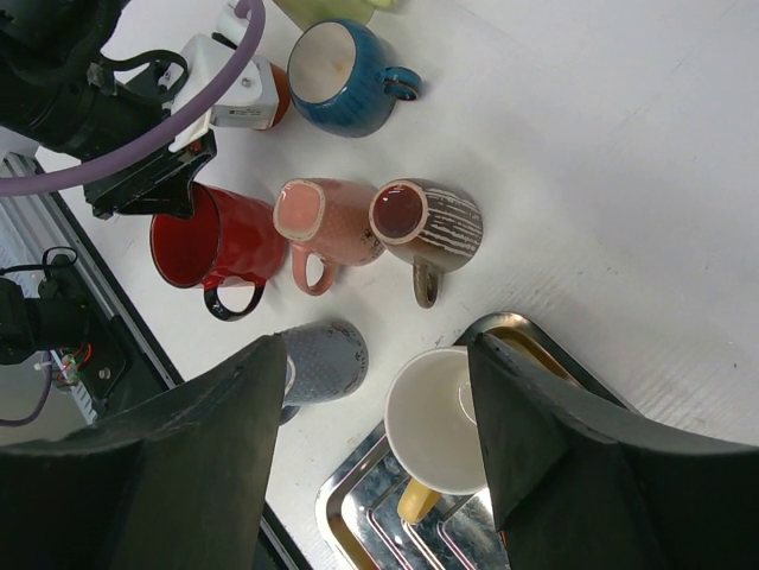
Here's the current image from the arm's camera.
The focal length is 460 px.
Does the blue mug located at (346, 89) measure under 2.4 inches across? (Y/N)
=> N.
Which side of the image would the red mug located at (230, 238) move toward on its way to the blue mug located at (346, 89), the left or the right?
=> right
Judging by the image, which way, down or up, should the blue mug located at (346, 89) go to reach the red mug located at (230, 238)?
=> down
